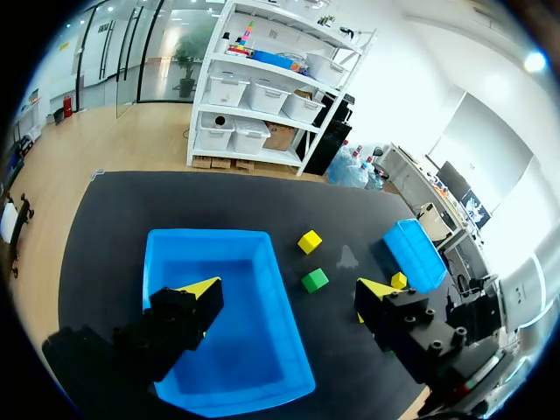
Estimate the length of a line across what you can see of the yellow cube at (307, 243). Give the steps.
Actual size ~ 4.3 cm
Edge pixels: (301, 250), (317, 234)
Size in pixels = sqrt((317 - 301)**2 + (250 - 234)**2) = 23 px
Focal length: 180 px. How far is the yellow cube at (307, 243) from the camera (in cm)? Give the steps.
Depth = focal length * actual size / size in pixels = 180 * 4.3 / 23 = 33.7 cm
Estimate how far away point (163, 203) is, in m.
0.29
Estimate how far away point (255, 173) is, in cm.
164.8
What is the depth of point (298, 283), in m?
0.31
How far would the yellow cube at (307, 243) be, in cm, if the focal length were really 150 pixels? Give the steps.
Depth = focal length * actual size / size in pixels = 150 * 4.3 / 23 = 28.0 cm
